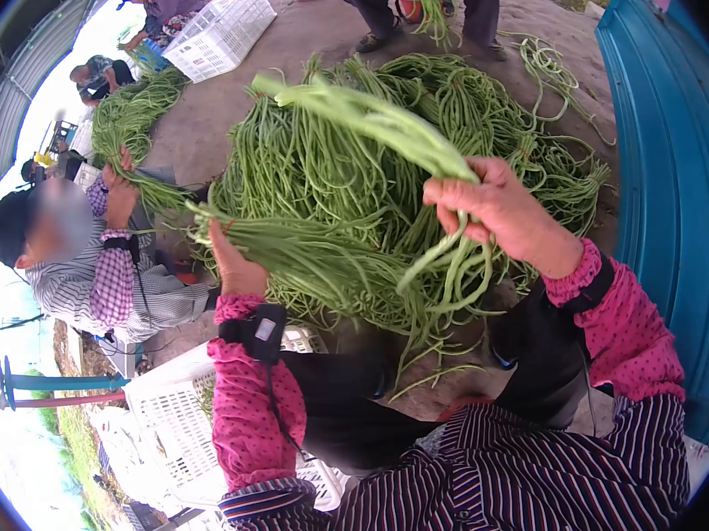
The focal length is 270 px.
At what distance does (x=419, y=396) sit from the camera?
0.652m

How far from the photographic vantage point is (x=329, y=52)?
88.6 cm

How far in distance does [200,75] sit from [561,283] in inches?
69.15

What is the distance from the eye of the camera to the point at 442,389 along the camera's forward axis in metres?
0.641

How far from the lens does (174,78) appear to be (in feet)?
3.888

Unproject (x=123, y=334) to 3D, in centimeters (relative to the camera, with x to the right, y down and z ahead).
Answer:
(-71.0, 22.0, 59.7)

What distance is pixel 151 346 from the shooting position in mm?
948

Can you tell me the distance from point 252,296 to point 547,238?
0.324 meters

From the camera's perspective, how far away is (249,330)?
0.931ft

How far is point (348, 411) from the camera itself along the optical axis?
384 millimetres

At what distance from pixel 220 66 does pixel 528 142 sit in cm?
144.2

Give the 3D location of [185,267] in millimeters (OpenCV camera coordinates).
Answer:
(-662, 13, 923)

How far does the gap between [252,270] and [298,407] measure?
188 millimetres

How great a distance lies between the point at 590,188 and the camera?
538 mm

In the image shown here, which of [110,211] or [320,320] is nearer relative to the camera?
[110,211]

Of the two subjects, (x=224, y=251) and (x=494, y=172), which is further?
(x=224, y=251)

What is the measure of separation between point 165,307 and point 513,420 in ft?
2.422

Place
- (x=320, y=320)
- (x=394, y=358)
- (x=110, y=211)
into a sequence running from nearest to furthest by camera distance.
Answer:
(x=110, y=211), (x=394, y=358), (x=320, y=320)

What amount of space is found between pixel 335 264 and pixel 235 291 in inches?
5.79

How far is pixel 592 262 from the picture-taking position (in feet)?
0.555

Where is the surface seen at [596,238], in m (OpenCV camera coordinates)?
(0.710, -0.073, 0.558)

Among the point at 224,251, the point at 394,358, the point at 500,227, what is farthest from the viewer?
the point at 394,358

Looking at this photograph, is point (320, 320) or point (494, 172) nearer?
point (494, 172)
